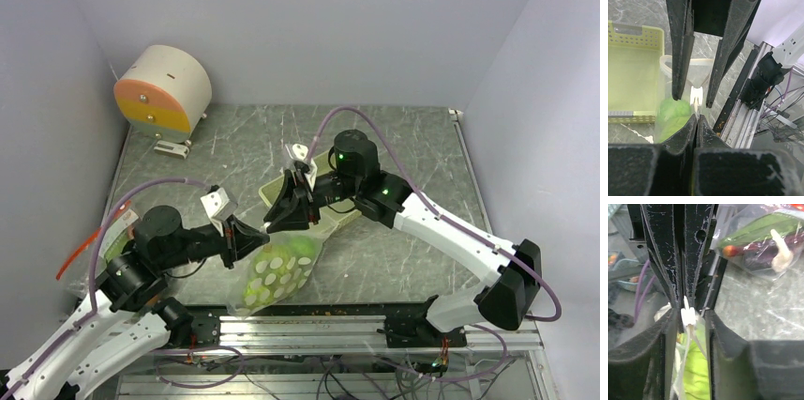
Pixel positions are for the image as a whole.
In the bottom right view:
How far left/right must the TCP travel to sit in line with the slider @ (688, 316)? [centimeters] 0.6 left
